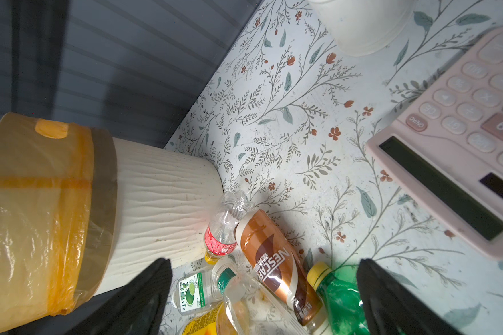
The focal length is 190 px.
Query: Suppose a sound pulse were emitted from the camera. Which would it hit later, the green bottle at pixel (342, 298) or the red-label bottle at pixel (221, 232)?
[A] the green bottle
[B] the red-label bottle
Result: [B] the red-label bottle
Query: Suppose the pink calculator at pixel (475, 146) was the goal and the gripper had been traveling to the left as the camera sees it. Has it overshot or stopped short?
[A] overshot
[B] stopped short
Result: [A] overshot
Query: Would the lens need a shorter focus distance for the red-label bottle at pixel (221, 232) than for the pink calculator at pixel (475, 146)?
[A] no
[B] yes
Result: [A] no
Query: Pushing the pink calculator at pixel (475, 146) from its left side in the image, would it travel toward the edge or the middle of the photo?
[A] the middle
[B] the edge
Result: [B] the edge
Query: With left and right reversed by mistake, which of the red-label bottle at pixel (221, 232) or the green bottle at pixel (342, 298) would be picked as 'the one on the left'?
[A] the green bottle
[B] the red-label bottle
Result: [A] the green bottle
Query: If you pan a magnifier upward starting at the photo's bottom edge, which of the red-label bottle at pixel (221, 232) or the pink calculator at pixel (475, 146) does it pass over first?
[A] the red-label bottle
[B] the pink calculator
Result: [A] the red-label bottle
